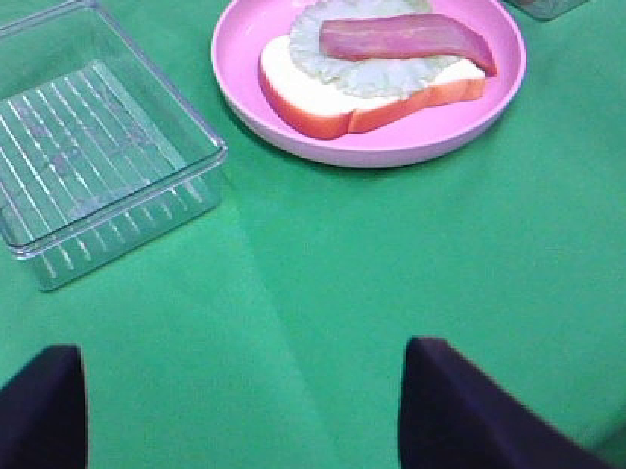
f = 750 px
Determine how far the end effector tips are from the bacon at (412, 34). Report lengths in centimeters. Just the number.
43.9
